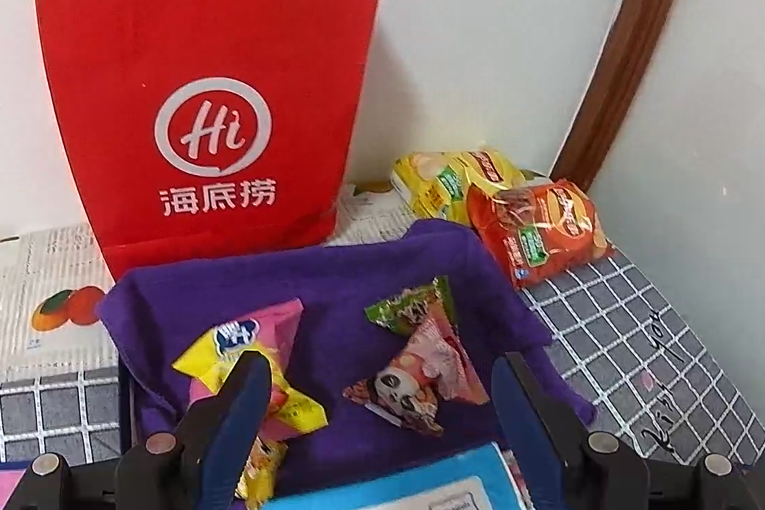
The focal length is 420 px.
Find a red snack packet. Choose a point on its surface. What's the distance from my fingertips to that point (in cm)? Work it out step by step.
Where the fingertips would meet: at (380, 360), depth ≈ 13.1 cm
Red snack packet: at (543, 230), depth ≈ 43.1 cm
Ahead = object depth − fingertip depth = 43.1 − 13.1 = 30.0 cm
Right of the fingertips ≈ 17.6 cm
Down from the fingertips ≈ -5.6 cm
Straight-line distance = √(ahead² + right² + down²) = √(30.0² + 17.6² + (-5.6)²) = 35.2 cm
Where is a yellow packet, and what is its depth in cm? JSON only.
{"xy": [432, 181], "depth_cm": 46.3}
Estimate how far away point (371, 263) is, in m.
0.386
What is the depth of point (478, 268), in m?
0.392
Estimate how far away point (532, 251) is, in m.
0.420
